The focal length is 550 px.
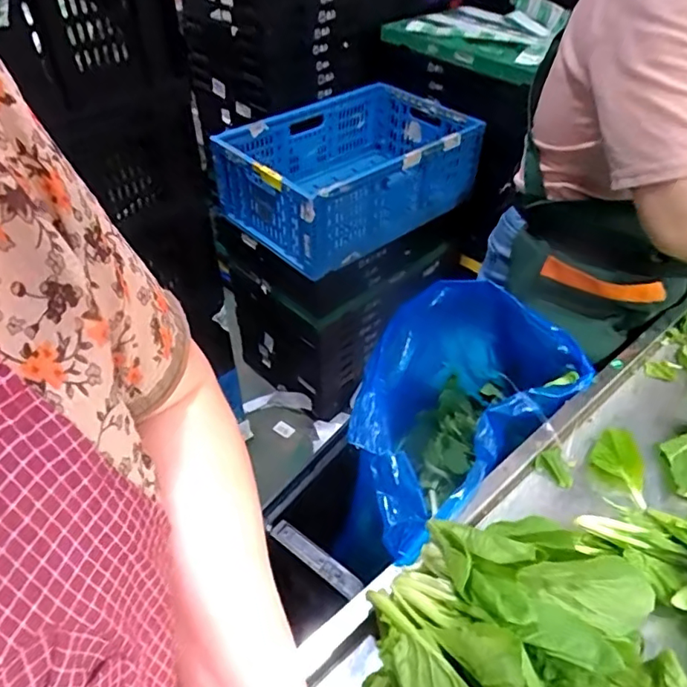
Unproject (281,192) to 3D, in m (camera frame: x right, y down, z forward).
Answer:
(-0.140, -0.339, 1.247)

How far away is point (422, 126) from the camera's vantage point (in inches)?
63.34

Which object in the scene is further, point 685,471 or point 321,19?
point 321,19

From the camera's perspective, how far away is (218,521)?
33.3 centimetres

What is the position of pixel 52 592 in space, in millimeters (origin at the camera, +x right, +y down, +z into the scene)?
(-109, 94, 208)

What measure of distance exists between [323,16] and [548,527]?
1.388 meters

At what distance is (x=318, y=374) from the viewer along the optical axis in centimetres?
156.4

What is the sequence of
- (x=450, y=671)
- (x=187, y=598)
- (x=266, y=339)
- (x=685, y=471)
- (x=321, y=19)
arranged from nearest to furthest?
(x=187, y=598) < (x=450, y=671) < (x=685, y=471) < (x=321, y=19) < (x=266, y=339)

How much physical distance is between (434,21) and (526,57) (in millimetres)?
270

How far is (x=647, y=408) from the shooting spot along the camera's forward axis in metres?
0.717

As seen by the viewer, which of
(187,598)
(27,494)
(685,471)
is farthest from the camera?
(685,471)

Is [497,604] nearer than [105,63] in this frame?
Yes

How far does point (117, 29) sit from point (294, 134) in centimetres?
74.7

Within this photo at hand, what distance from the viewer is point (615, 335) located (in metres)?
0.790

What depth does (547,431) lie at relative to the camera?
2.128 feet

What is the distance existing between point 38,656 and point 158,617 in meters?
0.071

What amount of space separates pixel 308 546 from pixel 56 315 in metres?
0.657

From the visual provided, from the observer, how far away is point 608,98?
0.577 meters

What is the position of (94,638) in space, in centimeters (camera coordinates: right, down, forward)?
(-10.1, 12.0, 22.4)

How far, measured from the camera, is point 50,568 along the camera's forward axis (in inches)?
8.15

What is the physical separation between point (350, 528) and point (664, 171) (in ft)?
1.867

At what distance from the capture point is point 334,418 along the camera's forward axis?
1.693 m

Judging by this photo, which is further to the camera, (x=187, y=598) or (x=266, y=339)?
(x=266, y=339)
